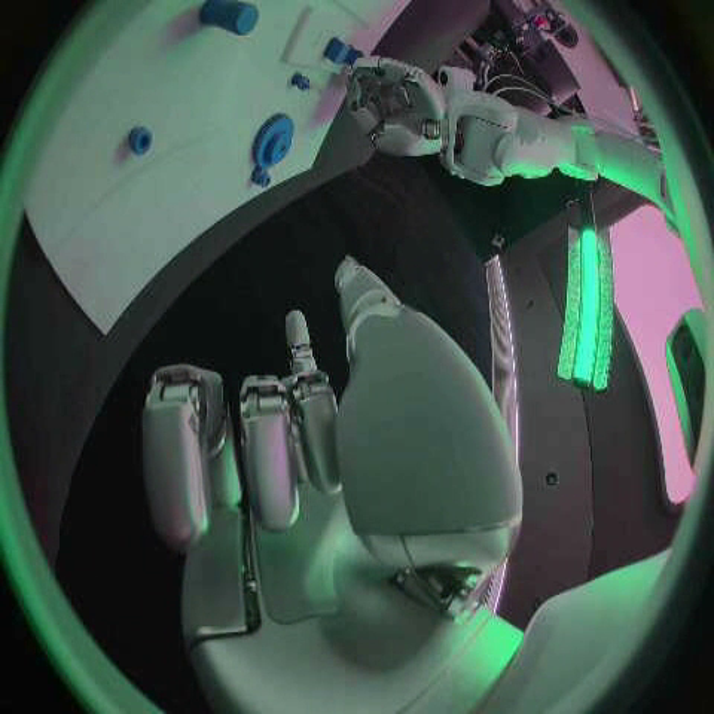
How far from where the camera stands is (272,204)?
1.083 feet

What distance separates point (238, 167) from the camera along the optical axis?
16.9 centimetres

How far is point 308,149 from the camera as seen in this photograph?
0.868 feet

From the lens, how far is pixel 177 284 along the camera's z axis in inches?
8.11

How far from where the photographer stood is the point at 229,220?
24.8cm

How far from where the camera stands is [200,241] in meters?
0.208

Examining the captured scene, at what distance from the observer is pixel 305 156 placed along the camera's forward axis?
0.277 metres

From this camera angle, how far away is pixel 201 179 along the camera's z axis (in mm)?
133

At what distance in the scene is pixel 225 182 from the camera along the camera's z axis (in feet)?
0.549
